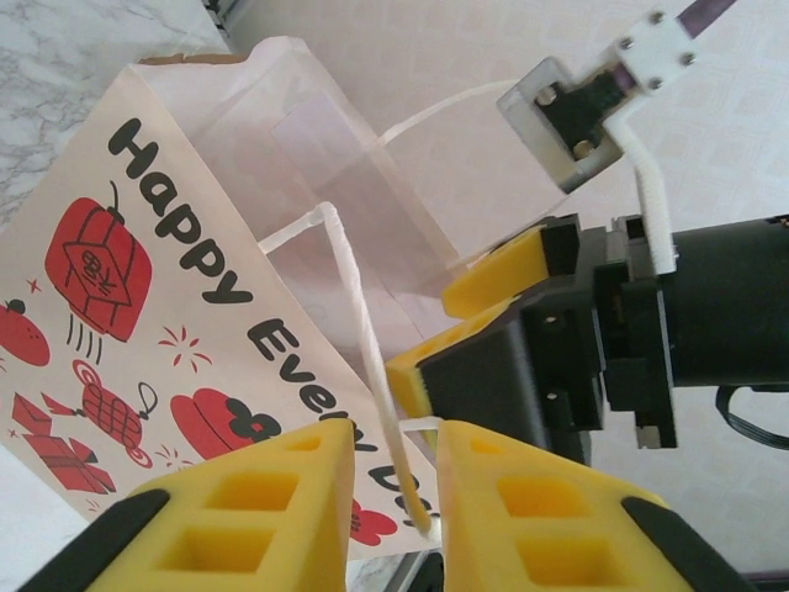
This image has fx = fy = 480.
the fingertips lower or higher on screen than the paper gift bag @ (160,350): lower
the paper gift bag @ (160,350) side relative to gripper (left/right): left
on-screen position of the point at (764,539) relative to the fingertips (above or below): below
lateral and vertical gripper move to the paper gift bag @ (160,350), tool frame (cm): left 9.3 / down 3.9
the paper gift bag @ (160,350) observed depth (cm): 18.8
